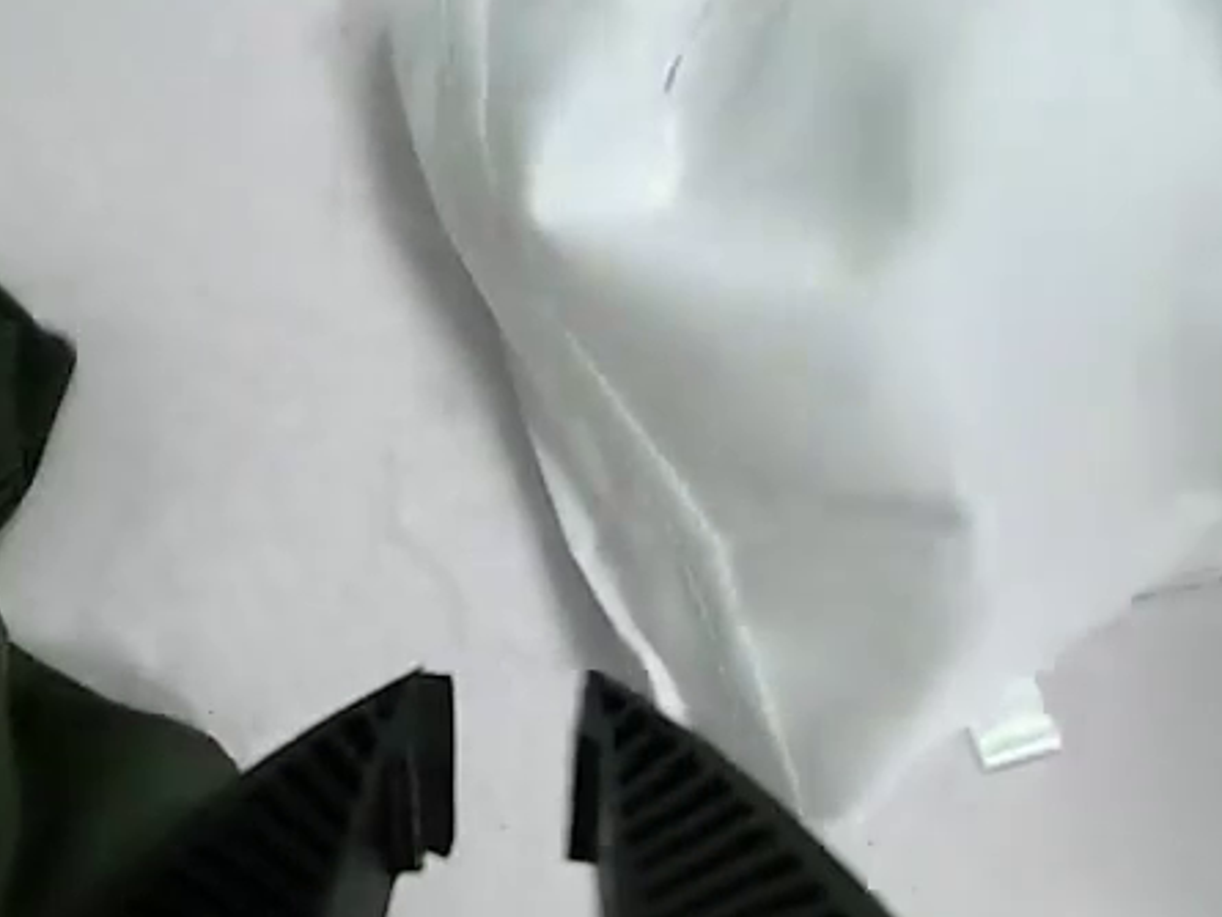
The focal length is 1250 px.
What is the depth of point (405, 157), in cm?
19.7
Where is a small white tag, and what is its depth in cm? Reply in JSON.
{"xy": [1020, 731], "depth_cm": 22.4}
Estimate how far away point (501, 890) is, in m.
0.24
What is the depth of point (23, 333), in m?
0.20
